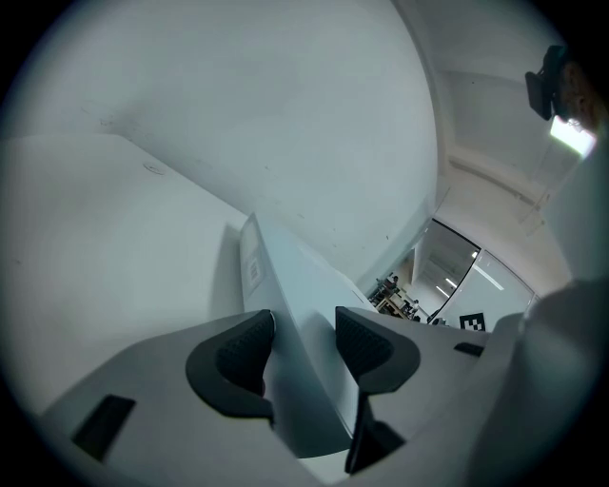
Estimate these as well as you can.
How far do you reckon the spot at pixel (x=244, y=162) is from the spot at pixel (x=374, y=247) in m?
roughly 1.309 m
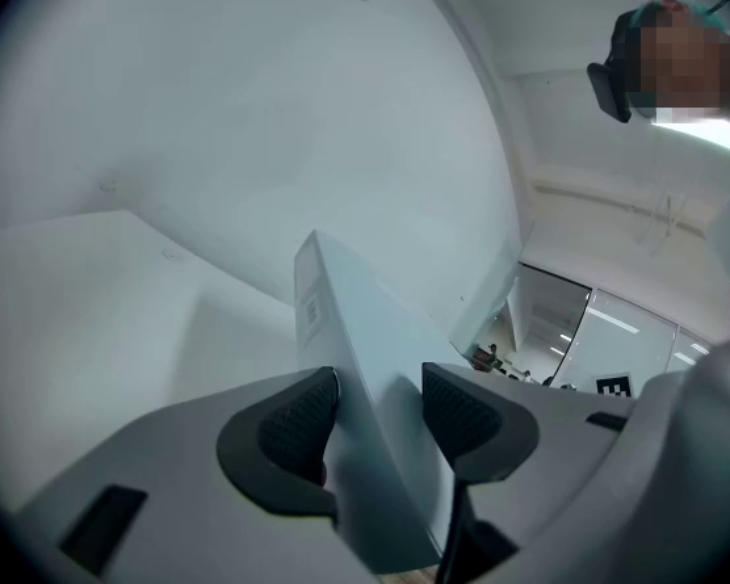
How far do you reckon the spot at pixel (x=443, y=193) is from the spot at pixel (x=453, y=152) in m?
roughly 0.226 m
